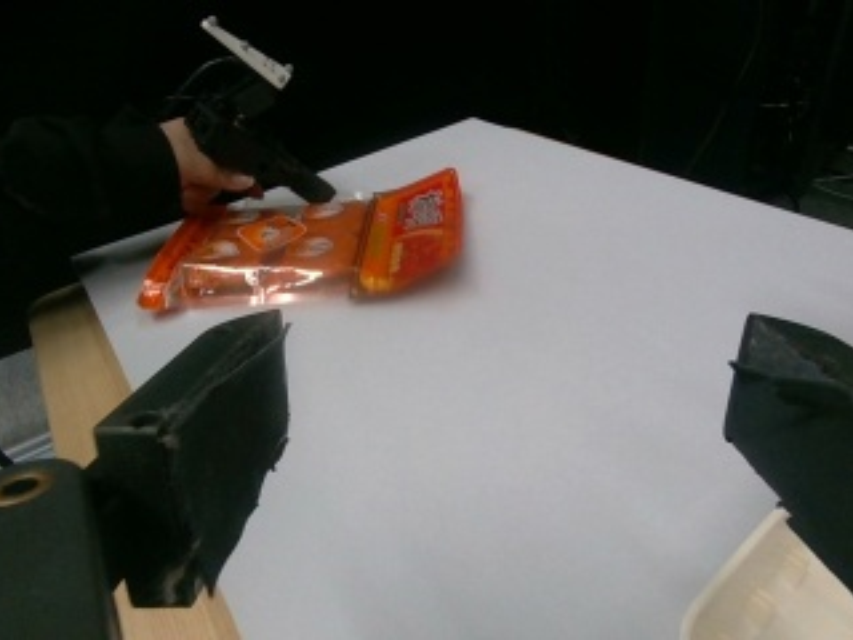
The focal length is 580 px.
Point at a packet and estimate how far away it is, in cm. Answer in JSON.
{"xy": [249, 254], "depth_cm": 48.9}
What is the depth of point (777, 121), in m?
1.64
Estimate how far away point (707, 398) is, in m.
0.33
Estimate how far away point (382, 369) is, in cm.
37.8
